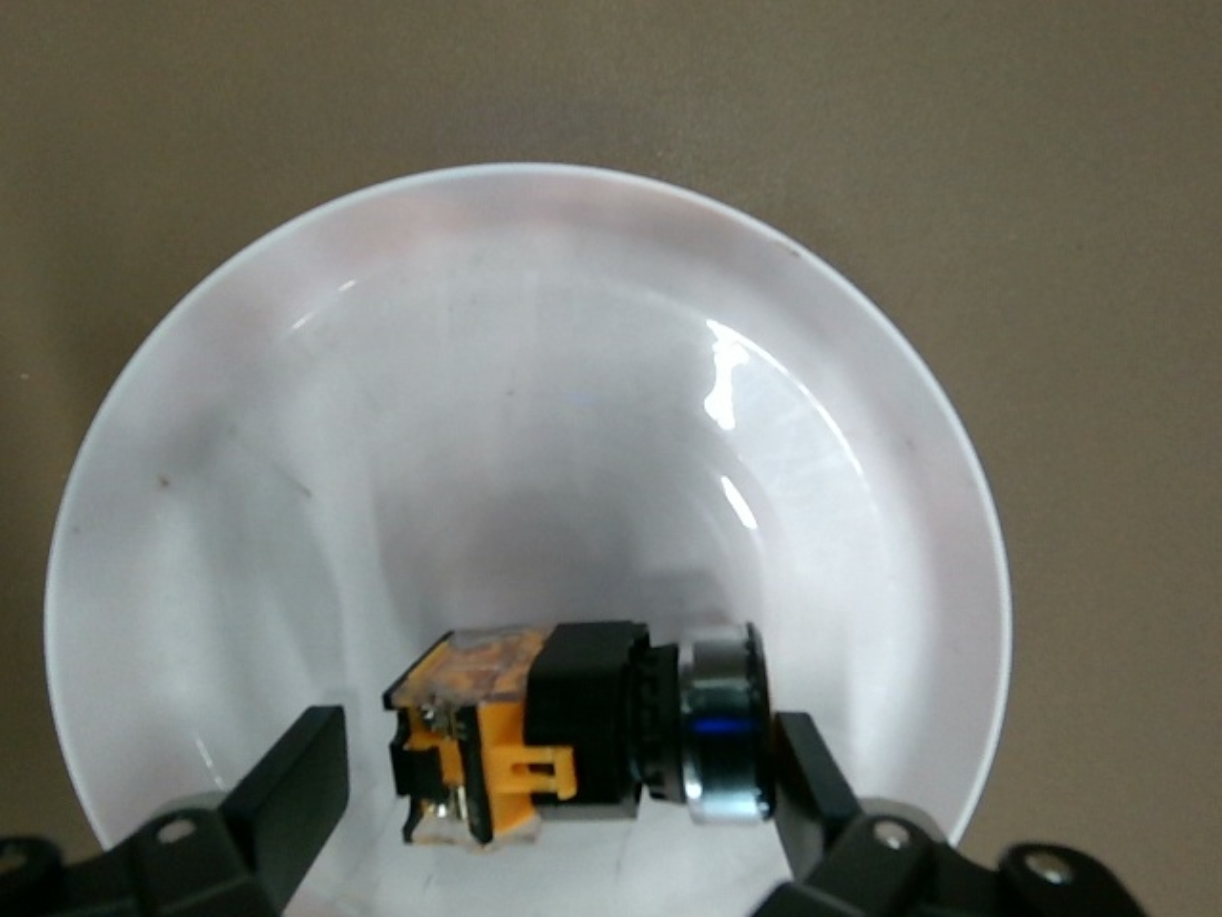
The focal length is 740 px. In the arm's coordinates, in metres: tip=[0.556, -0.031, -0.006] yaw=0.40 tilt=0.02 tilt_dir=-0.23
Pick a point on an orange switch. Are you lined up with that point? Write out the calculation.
Orange switch: at (575, 734)
Going straight down, the gripper lands at: (567, 730)
Offset right in the picture ≈ 0.004 m
Offset up in the picture ≈ 0.019 m
Picture right, in the arm's axes = (cos(yaw), sin(yaw)) = (cos(0.40), sin(0.40)) = (0.921, 0.389)
Picture up, in the arm's axes = (-sin(yaw), cos(yaw)) = (-0.389, 0.921)
Move = offset right × picture right + offset up × picture up = 0.004 × (0.921, 0.389) + 0.019 × (-0.389, 0.921) = (-0.004, 0.019) m
Target = tip + move = (0.556, -0.031) + (-0.004, 0.019) = (0.552, -0.012) m
Length of the move = √((-0.004)² + 0.019²) = 0.019 m
Lined up (within 0.02 m)? 0.019 < 0.02, so yes
